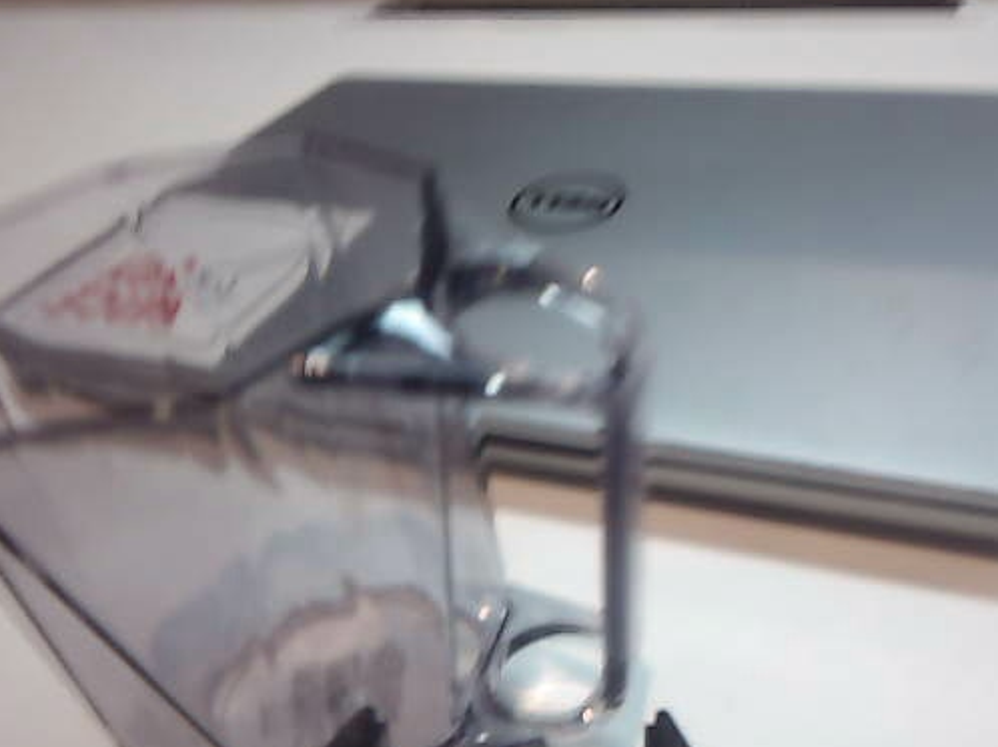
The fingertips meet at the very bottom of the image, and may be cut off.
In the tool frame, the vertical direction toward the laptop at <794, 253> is down.
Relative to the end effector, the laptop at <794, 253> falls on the right.
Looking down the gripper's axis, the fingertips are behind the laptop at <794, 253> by 19.4 centimeters.
